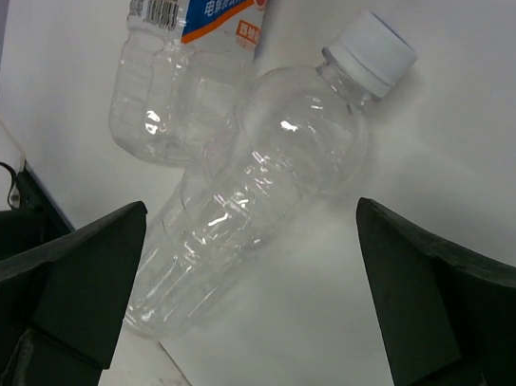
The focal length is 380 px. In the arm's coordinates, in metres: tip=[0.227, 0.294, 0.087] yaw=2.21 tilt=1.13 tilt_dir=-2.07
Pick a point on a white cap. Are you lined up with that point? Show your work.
White cap: at (372, 54)
Spot straight below the gripper: (330, 205)
Offset right in the picture ≈ 0.045 m
Offset up in the picture ≈ 0.056 m
Picture right, in the arm's axes = (cos(yaw), sin(yaw)) = (cos(2.21), sin(2.21)) = (-0.597, 0.803)
Picture up, in the arm's axes = (-sin(yaw), cos(yaw)) = (-0.803, -0.597)
Move = offset right × picture right + offset up × picture up = 0.045 × (-0.597, 0.803) + 0.056 × (-0.803, -0.597) = (-0.072, 0.003) m
Target = tip + move = (0.227, 0.294) + (-0.072, 0.003) = (0.155, 0.297) m
Distance to move = √((-0.072)² + 0.003²) = 0.072 m
Lined up (within 0.02 m)? 0.072 ≥ 0.02, so no
